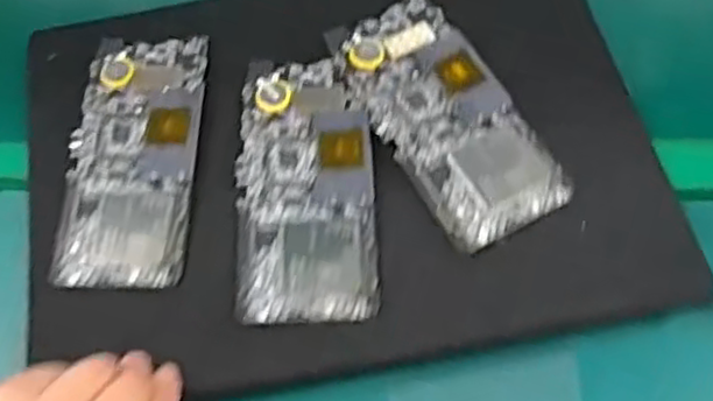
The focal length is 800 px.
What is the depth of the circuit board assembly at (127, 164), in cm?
46.3
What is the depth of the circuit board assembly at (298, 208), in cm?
44.0
